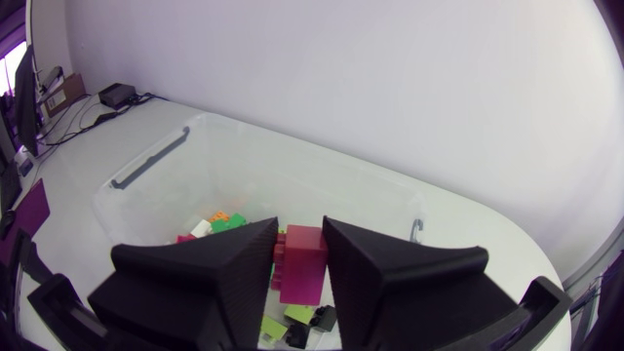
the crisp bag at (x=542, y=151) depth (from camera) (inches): Not in this picture.
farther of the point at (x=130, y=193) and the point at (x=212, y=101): point at (x=212, y=101)
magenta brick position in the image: (x=303, y=263)
